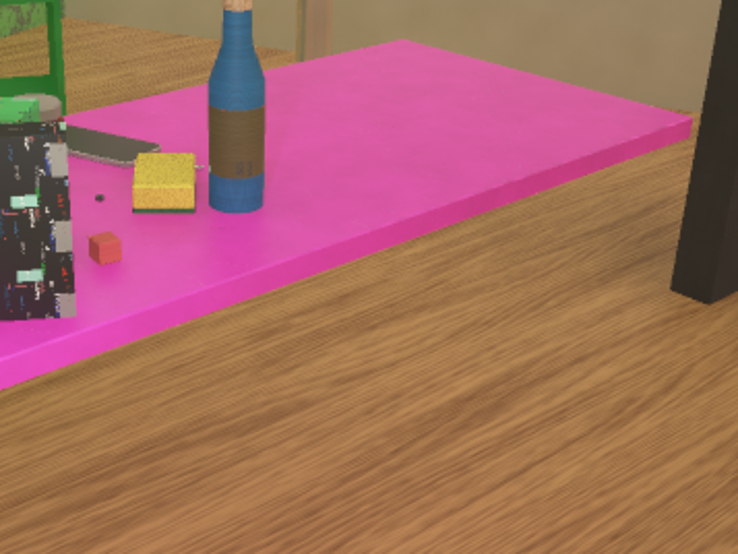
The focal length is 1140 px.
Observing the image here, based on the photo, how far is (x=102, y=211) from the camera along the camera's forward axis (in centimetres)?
119.2

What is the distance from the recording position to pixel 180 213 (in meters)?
1.20

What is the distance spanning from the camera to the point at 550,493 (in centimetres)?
216.0

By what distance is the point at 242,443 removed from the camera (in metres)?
2.22

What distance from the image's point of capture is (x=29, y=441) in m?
2.17

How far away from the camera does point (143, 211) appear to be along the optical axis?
118.9 cm

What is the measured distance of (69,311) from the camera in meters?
0.98
